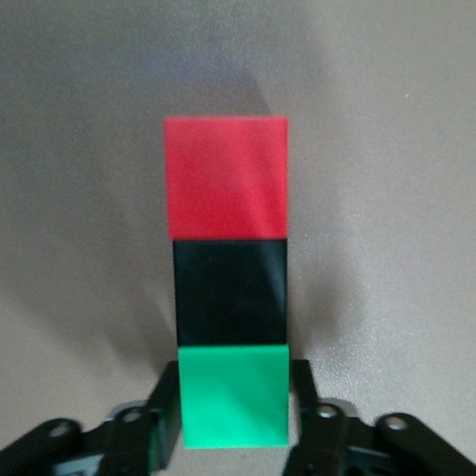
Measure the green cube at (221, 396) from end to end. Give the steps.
Actual size ≈ 3.5 cm
Edge pixels: (181, 397), (288, 396)
Apparent size = √((288 - 181)² + (397 - 396)²) = 107 px
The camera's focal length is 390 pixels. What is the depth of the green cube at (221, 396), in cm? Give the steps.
Depth = focal length × actual size / apparent size = 390 × 3.5 / 107 = 12.8 cm
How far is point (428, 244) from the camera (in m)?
0.153
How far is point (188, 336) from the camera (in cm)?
12.3
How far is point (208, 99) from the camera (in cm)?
14.4
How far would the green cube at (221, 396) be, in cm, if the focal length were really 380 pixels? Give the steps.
Depth = focal length × actual size / apparent size = 380 × 3.5 / 107 = 12.4 cm
